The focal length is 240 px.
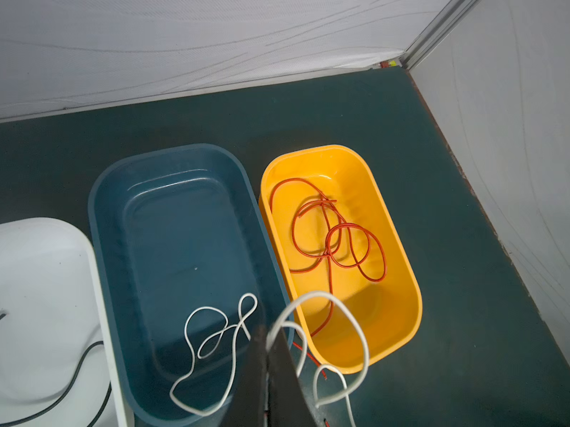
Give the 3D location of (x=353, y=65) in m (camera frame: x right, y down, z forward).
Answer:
(0.140, -0.287, 0.501)

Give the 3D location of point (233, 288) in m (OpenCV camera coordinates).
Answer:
(-0.066, 0.088, 0.303)

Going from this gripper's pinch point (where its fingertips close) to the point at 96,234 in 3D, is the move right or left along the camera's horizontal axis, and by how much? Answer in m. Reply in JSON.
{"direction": "left", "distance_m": 0.170}

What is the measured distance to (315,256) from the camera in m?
0.343

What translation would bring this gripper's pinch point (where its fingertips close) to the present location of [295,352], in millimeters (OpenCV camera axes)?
(20, 110, 205)

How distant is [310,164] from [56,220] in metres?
0.298

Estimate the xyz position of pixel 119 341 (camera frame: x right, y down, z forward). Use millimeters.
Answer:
(-146, 105, 202)

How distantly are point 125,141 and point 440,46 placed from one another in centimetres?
61.5

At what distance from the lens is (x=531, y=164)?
459mm

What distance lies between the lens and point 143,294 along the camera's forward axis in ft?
0.876

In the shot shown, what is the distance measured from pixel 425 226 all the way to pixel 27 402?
555 millimetres

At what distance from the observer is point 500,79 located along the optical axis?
0.455m

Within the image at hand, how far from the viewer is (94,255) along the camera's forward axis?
0.210 m

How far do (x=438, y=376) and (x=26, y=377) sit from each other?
499 millimetres

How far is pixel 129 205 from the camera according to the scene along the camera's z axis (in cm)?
27.9

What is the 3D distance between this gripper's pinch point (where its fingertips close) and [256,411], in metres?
0.034

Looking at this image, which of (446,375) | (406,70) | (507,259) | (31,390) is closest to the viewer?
(31,390)

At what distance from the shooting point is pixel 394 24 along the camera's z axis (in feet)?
1.481

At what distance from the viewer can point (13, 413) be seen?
21.0cm

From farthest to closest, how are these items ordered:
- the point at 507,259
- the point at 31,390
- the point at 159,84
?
the point at 507,259 → the point at 159,84 → the point at 31,390

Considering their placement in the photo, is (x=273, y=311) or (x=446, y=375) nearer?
(x=273, y=311)

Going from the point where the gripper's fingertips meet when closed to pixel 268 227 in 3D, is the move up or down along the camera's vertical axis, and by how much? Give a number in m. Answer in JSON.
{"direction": "up", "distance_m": 0.033}

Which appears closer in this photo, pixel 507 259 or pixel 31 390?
pixel 31 390

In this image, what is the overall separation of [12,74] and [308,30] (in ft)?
1.257

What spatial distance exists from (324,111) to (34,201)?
43.2 centimetres

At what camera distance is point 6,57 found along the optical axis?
0.219 meters

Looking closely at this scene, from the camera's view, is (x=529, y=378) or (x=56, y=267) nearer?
(x=56, y=267)
